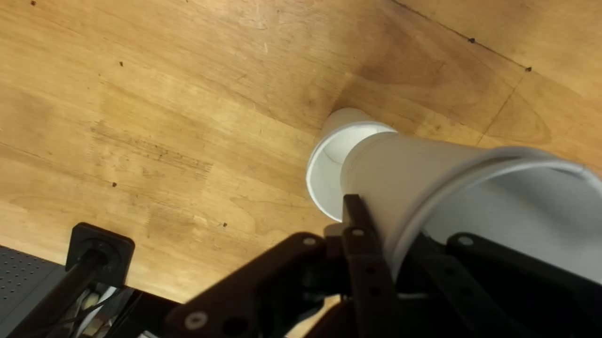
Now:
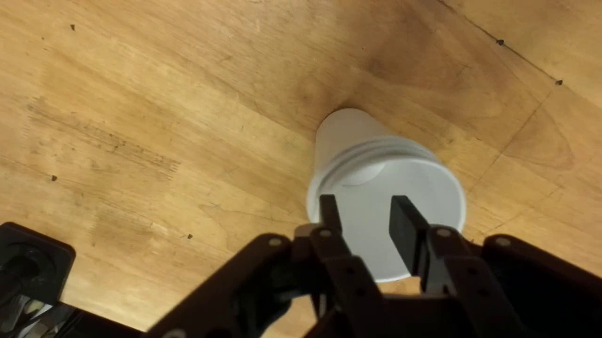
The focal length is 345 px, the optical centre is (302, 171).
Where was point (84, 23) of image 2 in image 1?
[130, 59]
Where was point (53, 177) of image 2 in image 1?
[114, 184]
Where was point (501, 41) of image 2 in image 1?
[472, 39]
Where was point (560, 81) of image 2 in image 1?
[529, 68]
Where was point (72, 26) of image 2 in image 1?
[121, 63]
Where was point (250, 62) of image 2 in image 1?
[262, 77]
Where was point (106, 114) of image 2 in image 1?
[151, 130]
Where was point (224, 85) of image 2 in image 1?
[242, 98]
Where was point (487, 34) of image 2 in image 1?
[459, 34]
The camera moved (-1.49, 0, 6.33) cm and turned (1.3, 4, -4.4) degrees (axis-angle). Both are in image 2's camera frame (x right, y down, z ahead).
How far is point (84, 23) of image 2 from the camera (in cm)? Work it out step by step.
In image 1: (130, 59)
Lens distortion: small
With the camera's turn undone = (130, 59) rotated by (-1.3, -4, 4.4) degrees = (110, 49)
Parallax in x = 110 - 84 = 26 px
Pixels from centre = 110 - 302 = -192 px
Depth = (focal length × move right - pixels from centre × move ahead) / parallax = (345 × (-1.49) - (-192) × 6.33) / 26 = (-514.05 - (-1215.36)) / 26 = 701.31 / 26 = 27.0 cm
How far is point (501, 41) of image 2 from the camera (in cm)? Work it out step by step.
In image 1: (472, 39)
Lens distortion: small
With the camera's turn undone = (472, 39) rotated by (-1.3, -4, 4.4) degrees = (451, 64)
Parallax in x = 451 - 501 = -50 px
Pixels from centre = 451 - 302 = 149 px
Depth = (focal length × move right - pixels from centre × move ahead) / parallax = (345 × (-1.49) - 149 × 6.33) / (-50) = (-514.05 - 943.17) / (-50) = -1457.22 / (-50) = 29.1 cm
